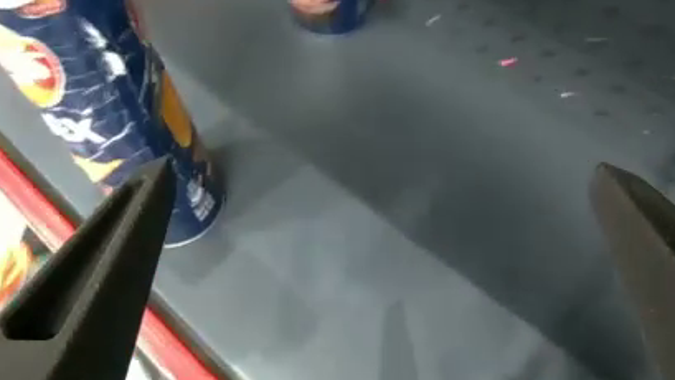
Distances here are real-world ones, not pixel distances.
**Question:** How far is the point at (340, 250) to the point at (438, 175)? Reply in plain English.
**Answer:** The point at (340, 250) and the point at (438, 175) sit about 86 mm from each other.

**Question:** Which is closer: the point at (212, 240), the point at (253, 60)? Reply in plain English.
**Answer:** Measured from the camera, the closer of the point at (212, 240) and the point at (253, 60) is the point at (212, 240).

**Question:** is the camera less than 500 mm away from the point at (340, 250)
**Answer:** Yes.

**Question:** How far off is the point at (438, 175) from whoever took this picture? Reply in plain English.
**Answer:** From where the picture was taken, the point at (438, 175) is about 369 mm away.

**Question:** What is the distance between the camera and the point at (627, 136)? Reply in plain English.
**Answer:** The camera is separated from the point at (627, 136) by 371 mm.

